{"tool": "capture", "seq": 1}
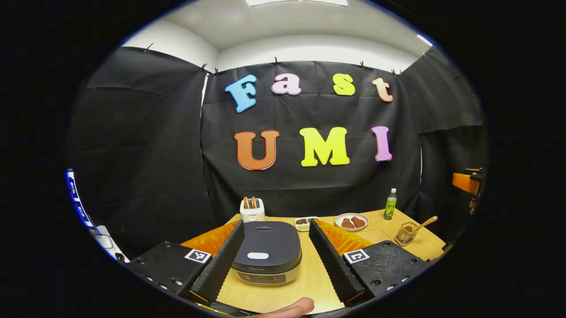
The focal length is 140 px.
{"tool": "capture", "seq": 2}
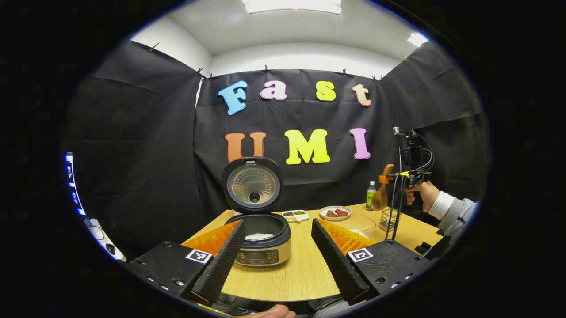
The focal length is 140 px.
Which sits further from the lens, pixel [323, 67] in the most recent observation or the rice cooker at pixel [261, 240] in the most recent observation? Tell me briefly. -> Farther: pixel [323, 67] in the most recent observation
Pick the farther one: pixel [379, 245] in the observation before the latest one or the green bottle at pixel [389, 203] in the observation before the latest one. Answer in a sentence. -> I'd go with the green bottle at pixel [389, 203] in the observation before the latest one.
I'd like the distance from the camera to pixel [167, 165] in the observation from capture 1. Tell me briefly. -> Estimated at 0.660 m.
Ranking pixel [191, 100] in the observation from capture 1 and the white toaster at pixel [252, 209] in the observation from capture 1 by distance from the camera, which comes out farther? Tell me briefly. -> Farther: pixel [191, 100] in the observation from capture 1
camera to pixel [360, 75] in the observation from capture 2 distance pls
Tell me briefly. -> 1.016 m, roughly.
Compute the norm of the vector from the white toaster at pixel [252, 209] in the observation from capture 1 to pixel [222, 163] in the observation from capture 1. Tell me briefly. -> 0.481 m
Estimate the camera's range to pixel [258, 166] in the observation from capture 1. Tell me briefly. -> Somewhere near 0.910 m.
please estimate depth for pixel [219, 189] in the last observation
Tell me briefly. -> Roughly 0.973 m.
